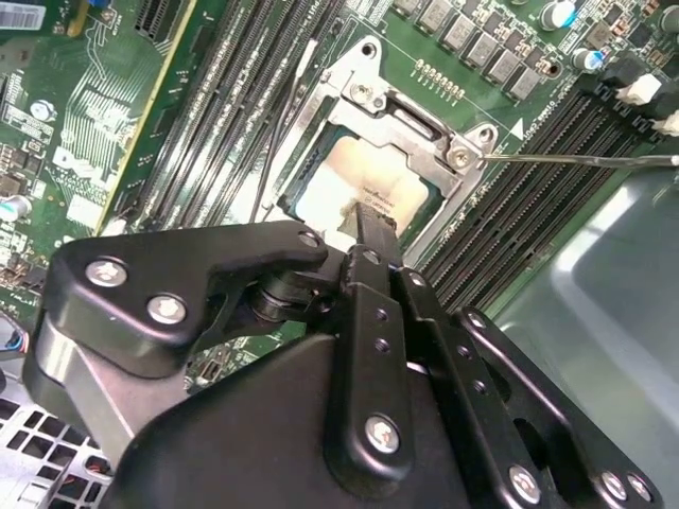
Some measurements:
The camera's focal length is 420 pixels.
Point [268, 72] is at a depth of 15.4 centimeters.
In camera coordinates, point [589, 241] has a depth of 18.5 centimeters.
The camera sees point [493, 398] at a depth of 8.4 centimeters.
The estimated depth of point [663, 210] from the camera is 16.2 centimeters.
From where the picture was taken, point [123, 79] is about 15.6 centimeters away.
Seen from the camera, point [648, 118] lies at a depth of 15.5 centimeters.
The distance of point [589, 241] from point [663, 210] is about 3.0 centimeters.
